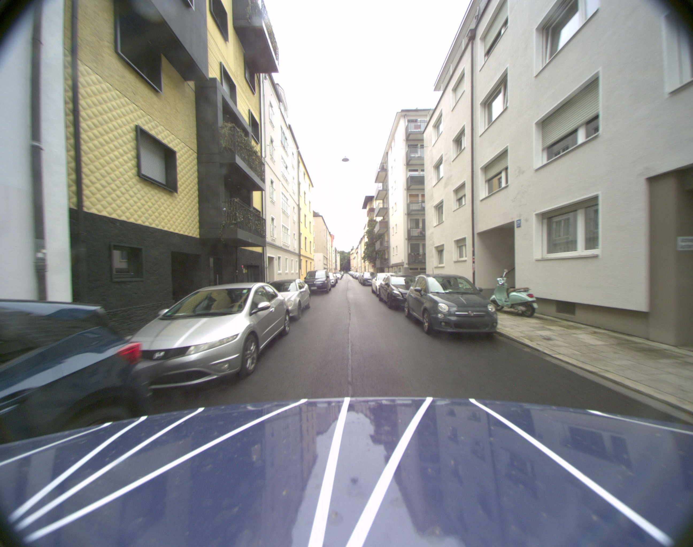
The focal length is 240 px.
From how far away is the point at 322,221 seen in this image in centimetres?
5643

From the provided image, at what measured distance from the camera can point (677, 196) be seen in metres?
4.29

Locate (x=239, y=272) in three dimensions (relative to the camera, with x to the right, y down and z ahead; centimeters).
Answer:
(-571, -18, 1276)

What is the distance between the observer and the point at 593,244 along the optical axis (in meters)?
6.35

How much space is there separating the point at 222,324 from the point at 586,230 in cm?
858

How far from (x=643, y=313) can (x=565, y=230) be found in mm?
3261

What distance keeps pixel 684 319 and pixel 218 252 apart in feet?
44.2

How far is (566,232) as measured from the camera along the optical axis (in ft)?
23.6

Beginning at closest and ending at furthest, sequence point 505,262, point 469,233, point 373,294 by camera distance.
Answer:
point 505,262, point 469,233, point 373,294

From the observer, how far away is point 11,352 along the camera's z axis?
4.74 ft

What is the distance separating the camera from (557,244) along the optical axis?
759cm

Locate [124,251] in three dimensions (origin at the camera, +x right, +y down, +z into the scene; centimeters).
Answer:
(-564, -61, 614)

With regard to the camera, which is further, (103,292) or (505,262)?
(505,262)

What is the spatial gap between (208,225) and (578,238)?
39.0 ft

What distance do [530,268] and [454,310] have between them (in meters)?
4.28

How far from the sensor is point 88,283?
5.30 m

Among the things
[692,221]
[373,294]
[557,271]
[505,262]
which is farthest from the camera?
[373,294]

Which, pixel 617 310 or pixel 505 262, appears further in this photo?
pixel 505 262

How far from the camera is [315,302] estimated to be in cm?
1454

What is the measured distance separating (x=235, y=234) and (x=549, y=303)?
1064 cm

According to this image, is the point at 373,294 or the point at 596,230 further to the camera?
the point at 373,294

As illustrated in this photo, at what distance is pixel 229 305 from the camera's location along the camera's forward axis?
6.15 metres

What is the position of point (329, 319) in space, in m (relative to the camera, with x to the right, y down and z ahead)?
(-0.67, 1.56, 8.81)
